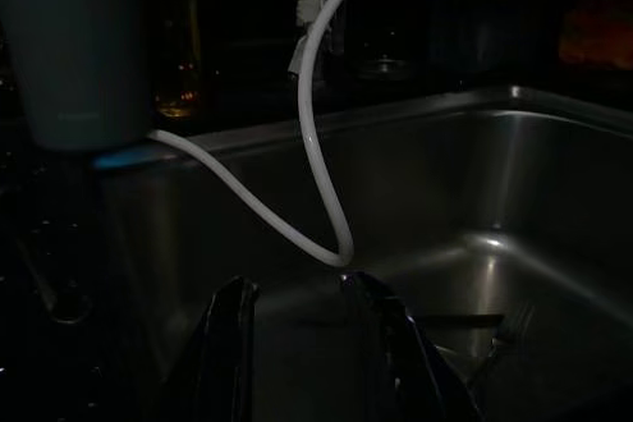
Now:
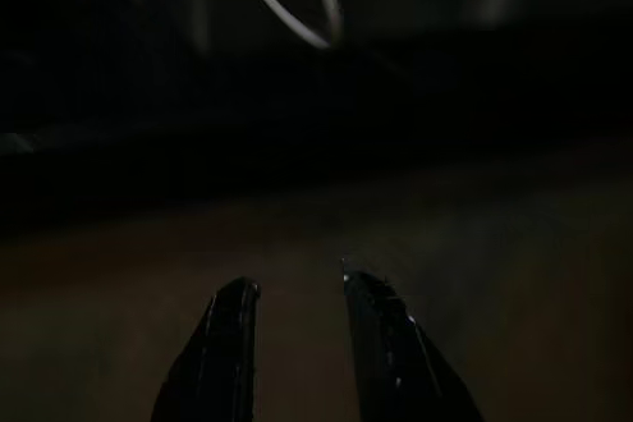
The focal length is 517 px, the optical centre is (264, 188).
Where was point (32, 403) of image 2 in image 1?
out of view
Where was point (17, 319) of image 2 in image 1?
out of view
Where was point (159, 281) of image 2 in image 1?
out of view
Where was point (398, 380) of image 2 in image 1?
on the gripper
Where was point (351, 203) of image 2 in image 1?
out of view
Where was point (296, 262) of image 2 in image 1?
out of view
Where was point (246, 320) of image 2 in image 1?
on the gripper
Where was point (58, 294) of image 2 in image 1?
out of view
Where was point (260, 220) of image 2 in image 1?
out of view
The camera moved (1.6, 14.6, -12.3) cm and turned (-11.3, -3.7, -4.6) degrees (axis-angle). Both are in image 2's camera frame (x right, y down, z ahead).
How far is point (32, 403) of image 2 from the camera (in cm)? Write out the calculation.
In image 1: out of view, so can't triangulate
Estimated depth: about 32.9 cm
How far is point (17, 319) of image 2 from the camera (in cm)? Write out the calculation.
In image 1: out of view, so can't triangulate
Estimated depth: about 28.4 cm
